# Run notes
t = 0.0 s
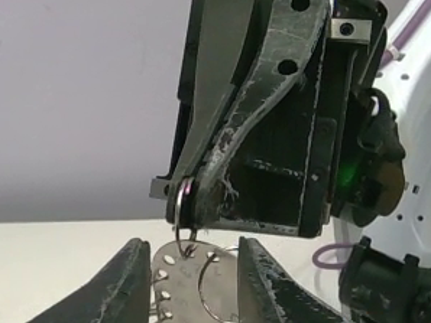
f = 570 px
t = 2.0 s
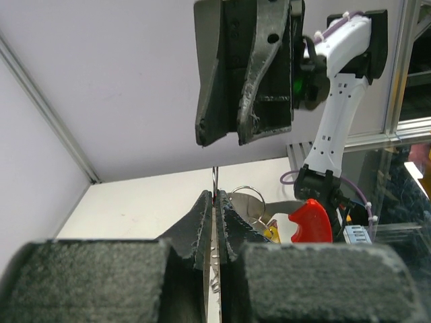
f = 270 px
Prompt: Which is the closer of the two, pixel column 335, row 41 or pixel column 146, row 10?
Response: pixel column 335, row 41

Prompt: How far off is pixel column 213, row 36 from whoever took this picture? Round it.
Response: ~18 centimetres

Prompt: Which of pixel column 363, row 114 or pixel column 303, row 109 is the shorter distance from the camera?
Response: pixel column 303, row 109

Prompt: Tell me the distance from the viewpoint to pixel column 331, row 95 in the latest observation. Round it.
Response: ~49 centimetres

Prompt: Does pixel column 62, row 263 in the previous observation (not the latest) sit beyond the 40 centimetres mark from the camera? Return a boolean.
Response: true

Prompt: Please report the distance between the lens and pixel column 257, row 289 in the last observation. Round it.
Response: ~3 centimetres

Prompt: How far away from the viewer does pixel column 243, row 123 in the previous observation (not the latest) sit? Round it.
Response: ~19 centimetres

